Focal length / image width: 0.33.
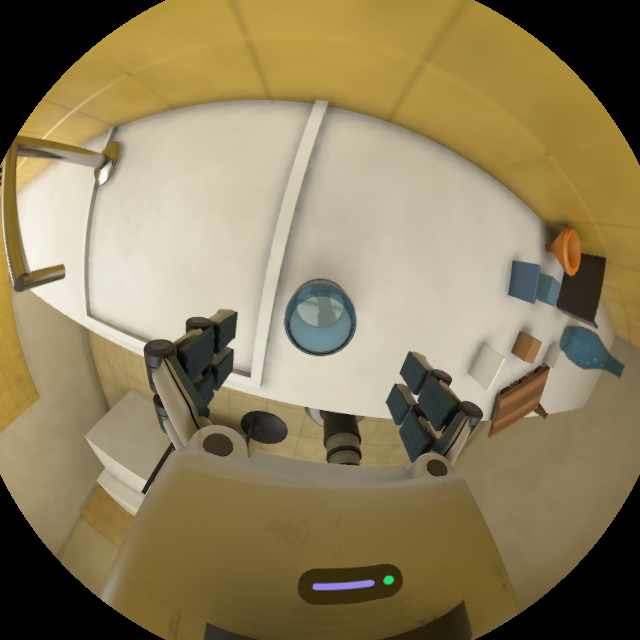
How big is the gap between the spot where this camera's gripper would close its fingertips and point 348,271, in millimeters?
192

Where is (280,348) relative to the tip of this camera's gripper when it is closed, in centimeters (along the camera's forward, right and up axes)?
(19.5, -6.3, -1.6)

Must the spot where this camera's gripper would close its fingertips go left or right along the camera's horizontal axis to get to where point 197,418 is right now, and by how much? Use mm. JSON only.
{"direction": "left", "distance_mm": 36}

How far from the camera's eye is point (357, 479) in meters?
0.04

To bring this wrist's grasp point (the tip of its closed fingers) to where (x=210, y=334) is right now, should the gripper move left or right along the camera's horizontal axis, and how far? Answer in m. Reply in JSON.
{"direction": "left", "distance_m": 0.054}

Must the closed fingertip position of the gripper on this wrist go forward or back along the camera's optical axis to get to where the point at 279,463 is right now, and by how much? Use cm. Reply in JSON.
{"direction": "back", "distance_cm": 10.0}

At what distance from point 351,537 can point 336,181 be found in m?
0.34

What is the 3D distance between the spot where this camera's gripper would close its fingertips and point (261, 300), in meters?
0.19

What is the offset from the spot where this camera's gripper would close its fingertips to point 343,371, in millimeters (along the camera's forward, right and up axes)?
(209, 41, -57)

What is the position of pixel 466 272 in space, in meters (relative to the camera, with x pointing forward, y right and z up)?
(0.301, 0.250, 0.081)

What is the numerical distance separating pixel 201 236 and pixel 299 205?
0.527 feet

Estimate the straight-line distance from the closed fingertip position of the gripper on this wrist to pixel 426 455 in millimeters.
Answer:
101

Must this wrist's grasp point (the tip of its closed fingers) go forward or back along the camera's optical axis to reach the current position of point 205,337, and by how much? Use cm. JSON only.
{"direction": "back", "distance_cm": 5.3}

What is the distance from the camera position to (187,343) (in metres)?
0.08

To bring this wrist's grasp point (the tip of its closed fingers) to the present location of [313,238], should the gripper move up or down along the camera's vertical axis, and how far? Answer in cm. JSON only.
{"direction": "up", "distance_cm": 14.6}

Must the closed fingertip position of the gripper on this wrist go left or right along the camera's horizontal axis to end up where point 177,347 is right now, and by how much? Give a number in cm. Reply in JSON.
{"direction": "left", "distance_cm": 6.3}

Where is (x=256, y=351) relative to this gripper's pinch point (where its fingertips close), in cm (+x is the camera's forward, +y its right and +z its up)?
(18.1, -10.0, -2.0)

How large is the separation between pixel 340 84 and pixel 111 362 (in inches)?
102.82

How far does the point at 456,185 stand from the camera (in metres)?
0.26

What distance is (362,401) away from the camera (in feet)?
1.23
